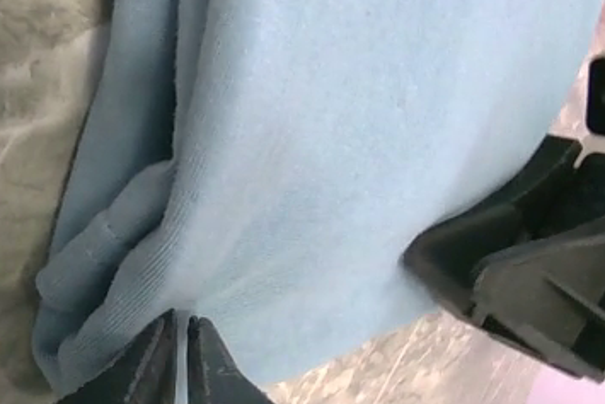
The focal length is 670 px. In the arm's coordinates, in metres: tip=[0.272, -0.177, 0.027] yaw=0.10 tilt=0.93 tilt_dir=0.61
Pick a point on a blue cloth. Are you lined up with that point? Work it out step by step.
Blue cloth: at (355, 16)
Spot straight below the gripper: (117, 298)
Gap right in the image ≈ 0.054 m
Gap up in the image ≈ 0.062 m
Image right, in the arm's axes = (cos(yaw), sin(yaw)) = (cos(0.10), sin(0.10)) = (0.995, 0.100)
Image up, in the arm's axes = (-sin(yaw), cos(yaw)) = (-0.100, 0.995)
Move = gap right × image right + gap up × image up = 0.054 × (0.995, 0.100) + 0.062 × (-0.100, 0.995) = (0.048, 0.067) m
New position = tip + move = (0.272, -0.177) + (0.048, 0.067) = (0.320, -0.110) m
Distance to move = √(0.048² + 0.067²) = 0.082 m
Lined up (within 0.02 m)? 0.082 ≥ 0.02, so no
